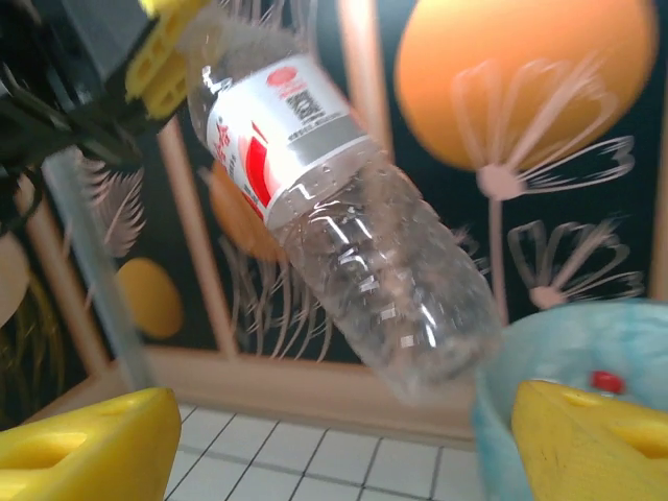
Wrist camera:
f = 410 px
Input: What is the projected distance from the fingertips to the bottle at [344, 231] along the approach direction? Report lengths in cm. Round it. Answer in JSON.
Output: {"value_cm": 8}
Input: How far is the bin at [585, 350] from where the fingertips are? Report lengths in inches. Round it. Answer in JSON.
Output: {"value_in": 17}
